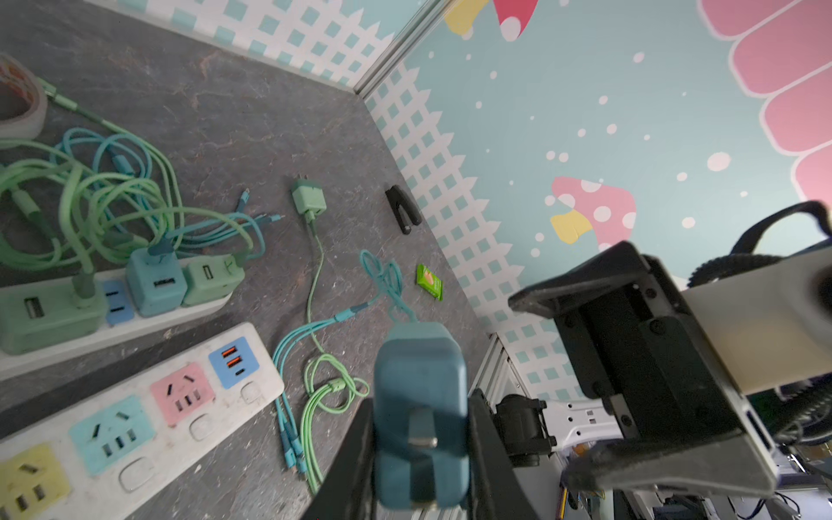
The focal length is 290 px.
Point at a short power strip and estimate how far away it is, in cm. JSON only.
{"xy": [85, 464], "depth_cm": 18.5}
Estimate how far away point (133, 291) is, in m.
0.220
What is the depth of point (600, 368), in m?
0.187
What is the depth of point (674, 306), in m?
0.170
